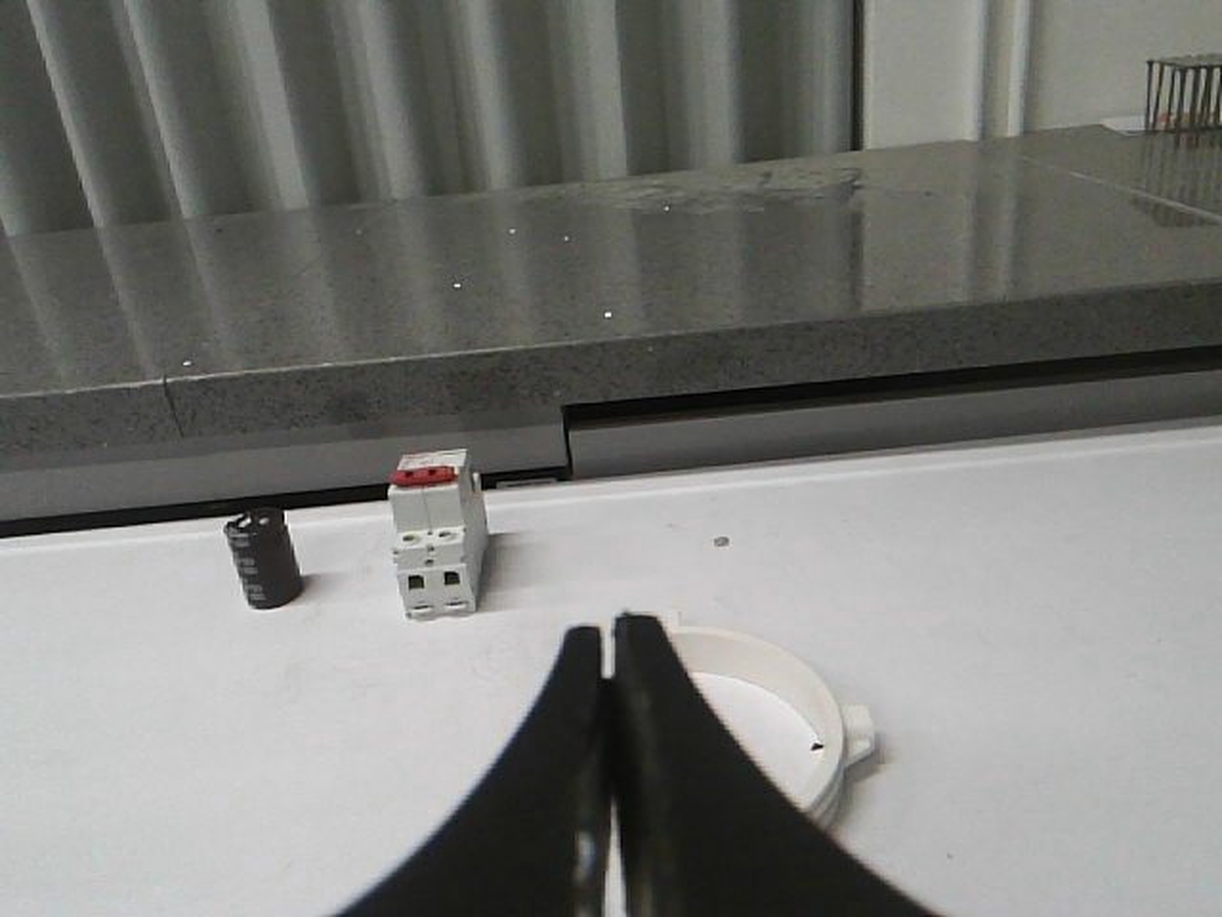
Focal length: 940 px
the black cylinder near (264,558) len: 5.3 centimeters.
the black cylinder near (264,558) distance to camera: 48.9 centimeters.
